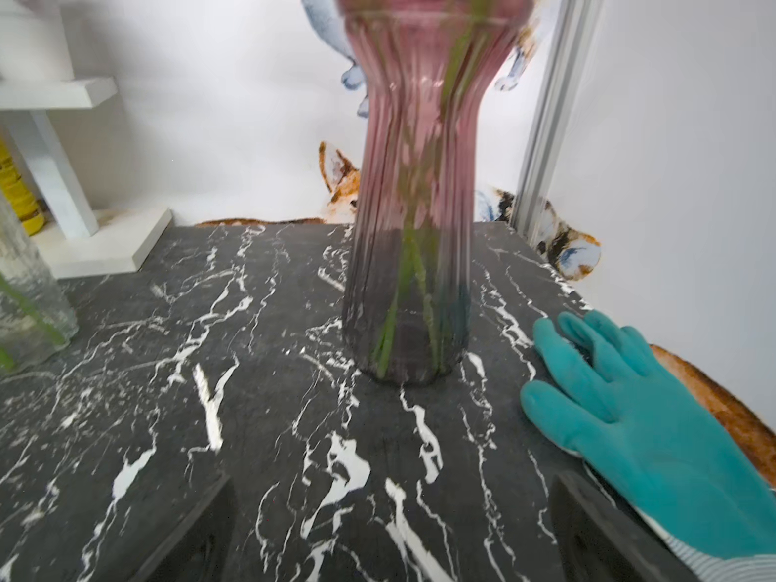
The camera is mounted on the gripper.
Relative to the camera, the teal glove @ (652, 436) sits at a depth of 20.9 cm.
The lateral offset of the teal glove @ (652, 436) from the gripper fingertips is 16.2 cm right.
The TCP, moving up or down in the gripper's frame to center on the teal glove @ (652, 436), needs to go 7.7 cm down.
